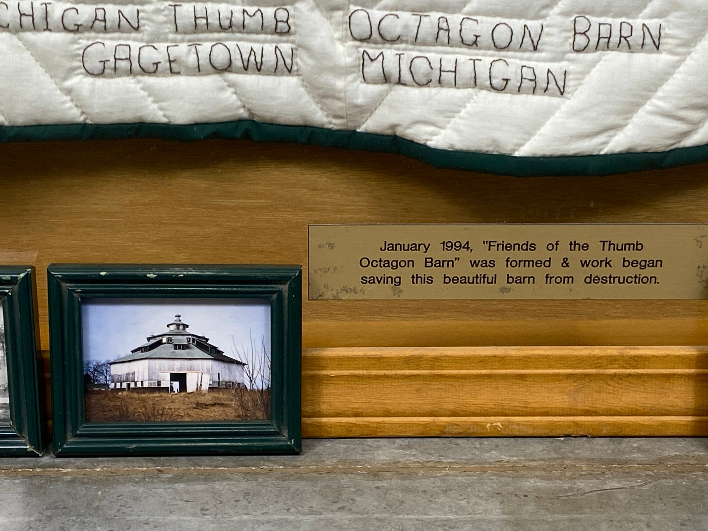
The range from the camera to the green picture frame @ (x=175, y=287) is eighty-seven centimetres.
The estimated distance from the point at (x=70, y=181) to the green picture frame @ (x=175, y=287) is thirteen centimetres.
The distance from the point at (x=410, y=432) to the point at (x=16, y=425) is thirty-three centimetres.
In camera coordinates, the point at (x=325, y=108) has a depth of eighty-seven centimetres.
The camera sees the point at (x=410, y=432) at a depth of ninety-four centimetres.
The depth of the point at (x=70, y=181) is ninety centimetres.
Relative to the camera, the point at (x=16, y=425) sits at a depth of eighty-nine centimetres.
